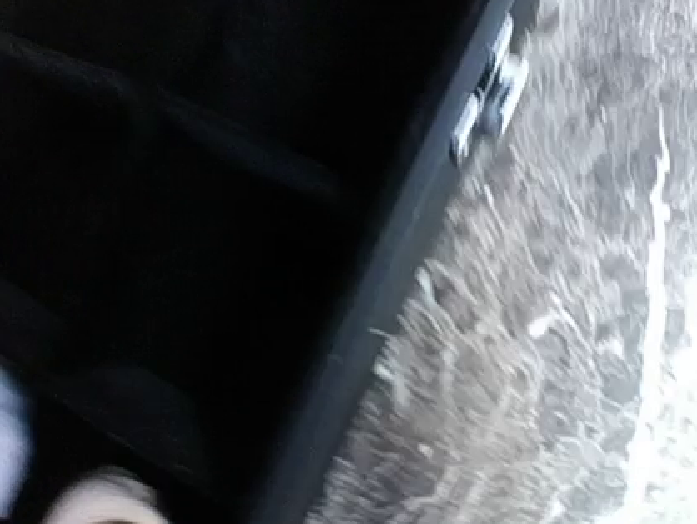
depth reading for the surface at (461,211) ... 18.7 cm
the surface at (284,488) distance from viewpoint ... 11.7 cm
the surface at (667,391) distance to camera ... 16.7 cm
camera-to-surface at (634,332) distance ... 17.2 cm
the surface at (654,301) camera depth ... 17.1 cm
